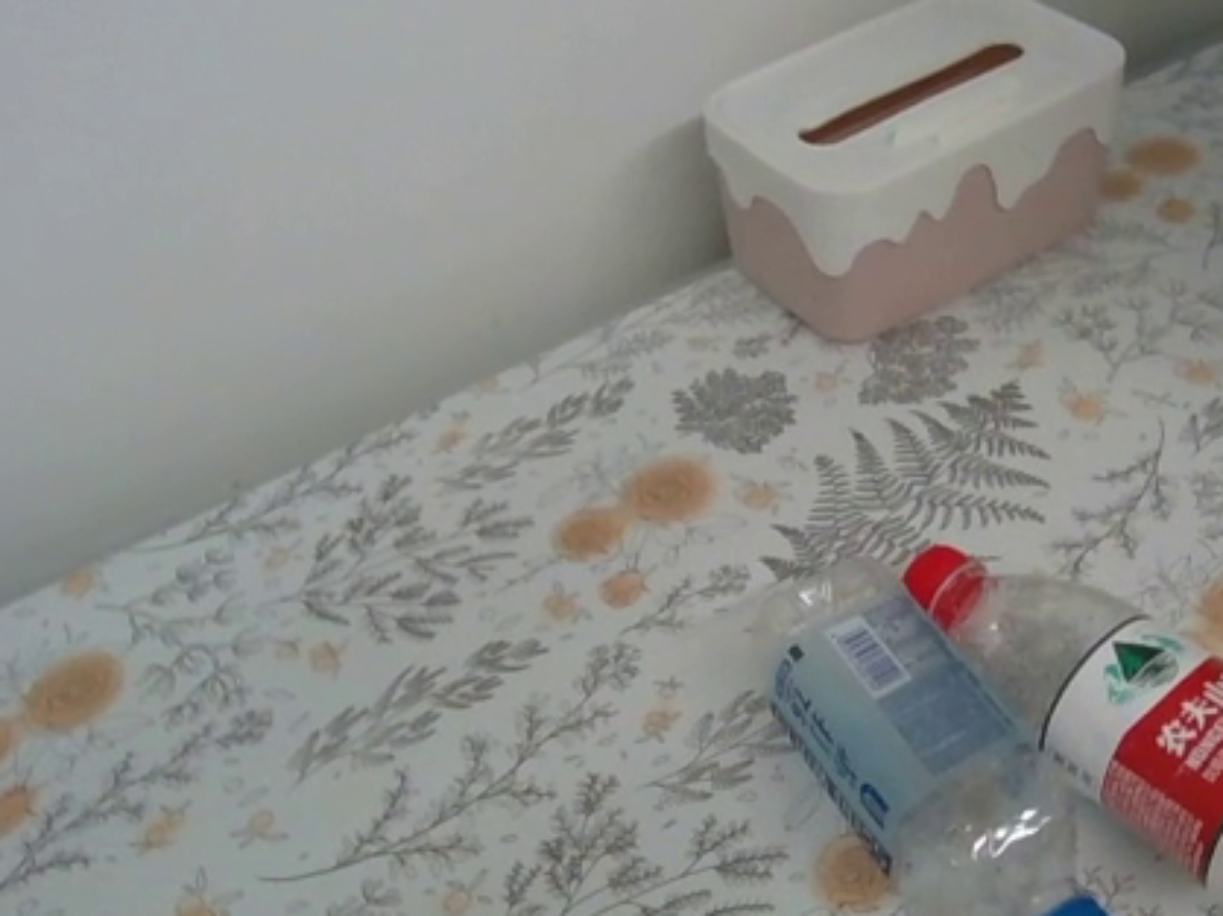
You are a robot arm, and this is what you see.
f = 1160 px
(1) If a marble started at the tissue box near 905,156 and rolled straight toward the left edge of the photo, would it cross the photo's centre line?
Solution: yes
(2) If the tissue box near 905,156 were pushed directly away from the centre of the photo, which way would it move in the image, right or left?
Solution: right
